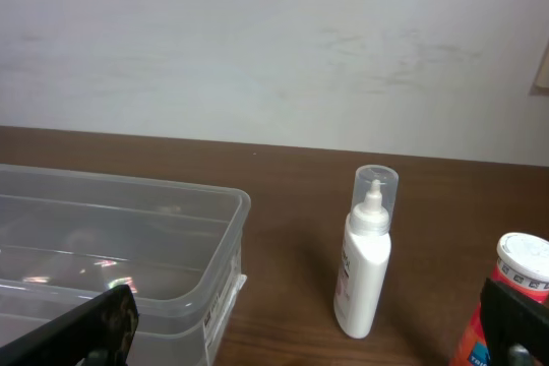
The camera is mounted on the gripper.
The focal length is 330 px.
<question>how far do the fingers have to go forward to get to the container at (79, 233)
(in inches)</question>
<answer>Approx. 8.0 in.</answer>
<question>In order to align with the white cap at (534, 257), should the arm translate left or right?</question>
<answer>Going by the photo, right.</answer>
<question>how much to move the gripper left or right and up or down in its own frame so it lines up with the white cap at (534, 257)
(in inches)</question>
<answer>The sideways and vertical offset from the gripper's axis to the white cap at (534, 257) is 4.9 in to the right and 1.4 in down.</answer>
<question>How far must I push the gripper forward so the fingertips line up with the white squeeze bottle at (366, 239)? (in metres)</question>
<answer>That'd be 0.127 m.</answer>
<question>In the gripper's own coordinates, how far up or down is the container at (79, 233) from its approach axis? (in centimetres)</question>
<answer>The gripper's vertical error to the container at (79, 233), expressed in its own frame, is 11.2 cm down.</answer>
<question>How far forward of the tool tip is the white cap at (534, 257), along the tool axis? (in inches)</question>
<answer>Around 2.7 in forward.</answer>
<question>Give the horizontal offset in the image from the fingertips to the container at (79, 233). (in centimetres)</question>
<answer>21.7 cm to the left, roughly.</answer>
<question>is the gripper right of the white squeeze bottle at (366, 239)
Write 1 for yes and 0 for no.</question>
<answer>0</answer>
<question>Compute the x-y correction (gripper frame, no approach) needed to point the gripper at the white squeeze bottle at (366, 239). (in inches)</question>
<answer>The gripper should go 2.0 in to the right and 2.6 in down.</answer>
